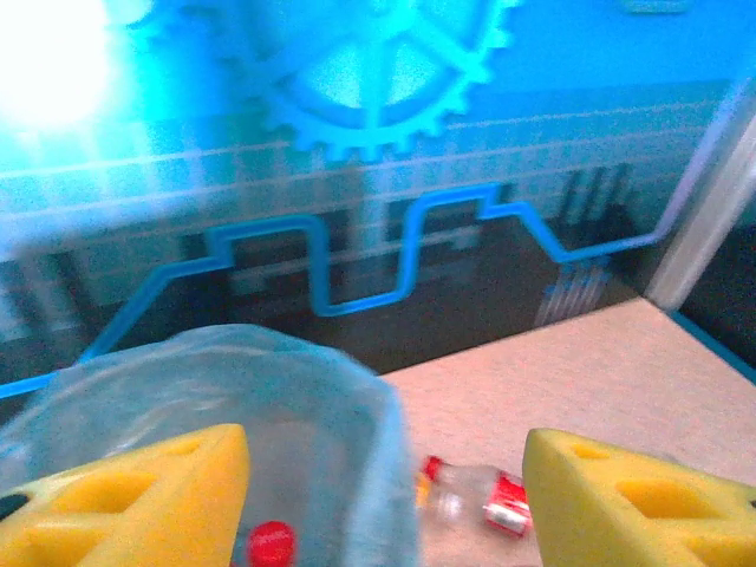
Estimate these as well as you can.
Alignment to the red cap at <272, 543>, two components please: lateral and vertical. I need it in cm. It may not be in the frame, in which case answer "missing".
Correction is 6.9 centimeters left and 20.1 centimeters down.
